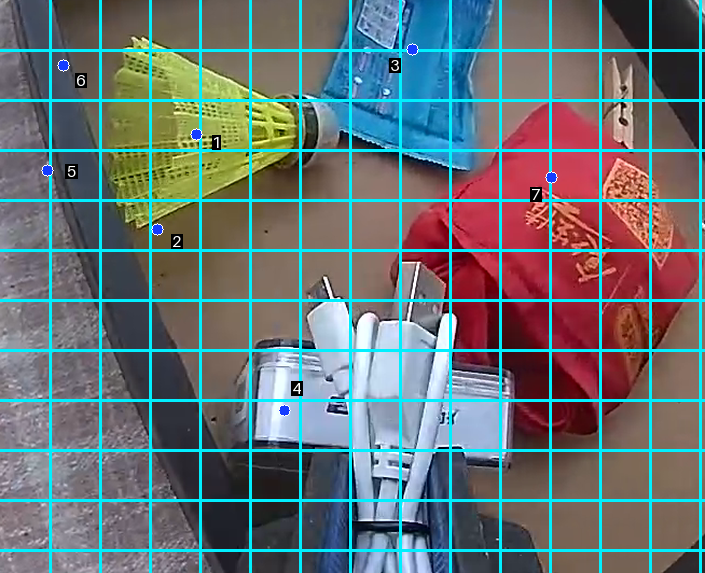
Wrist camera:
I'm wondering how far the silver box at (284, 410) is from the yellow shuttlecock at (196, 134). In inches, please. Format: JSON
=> {"answer_in": 3.5}
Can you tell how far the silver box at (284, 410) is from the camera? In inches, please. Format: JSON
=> {"answer_in": 5.6}
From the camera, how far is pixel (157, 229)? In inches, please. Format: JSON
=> {"answer_in": 8.2}
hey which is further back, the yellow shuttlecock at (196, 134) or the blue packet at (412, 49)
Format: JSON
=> {"answer": "blue packet"}
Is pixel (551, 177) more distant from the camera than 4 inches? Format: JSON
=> {"answer": true}
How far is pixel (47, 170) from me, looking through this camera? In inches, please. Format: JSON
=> {"answer_in": 8.1}
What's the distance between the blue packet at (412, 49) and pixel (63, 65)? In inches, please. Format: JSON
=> {"answer_in": 5.8}
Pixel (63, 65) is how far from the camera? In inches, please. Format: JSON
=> {"answer_in": 6.5}
